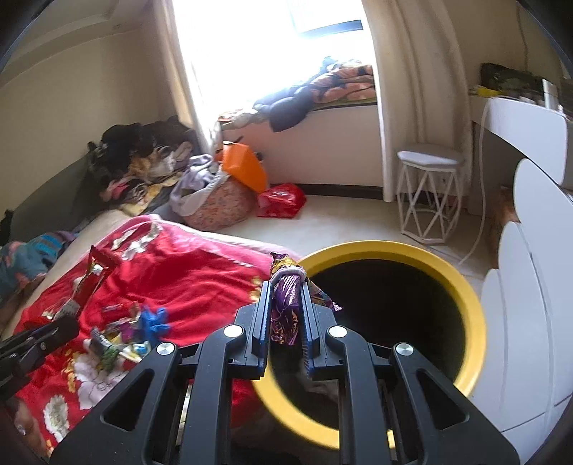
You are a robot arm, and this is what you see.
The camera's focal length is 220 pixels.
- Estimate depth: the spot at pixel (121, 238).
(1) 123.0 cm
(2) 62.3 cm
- 2
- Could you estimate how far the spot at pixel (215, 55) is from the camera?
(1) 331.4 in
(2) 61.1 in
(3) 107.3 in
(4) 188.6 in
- 2
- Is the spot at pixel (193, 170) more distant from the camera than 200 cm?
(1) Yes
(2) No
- 2
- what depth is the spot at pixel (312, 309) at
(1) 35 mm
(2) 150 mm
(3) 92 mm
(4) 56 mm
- 3
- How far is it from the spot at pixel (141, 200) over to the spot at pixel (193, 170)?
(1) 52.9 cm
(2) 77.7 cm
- 1
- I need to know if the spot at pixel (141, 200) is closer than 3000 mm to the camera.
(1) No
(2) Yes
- 2
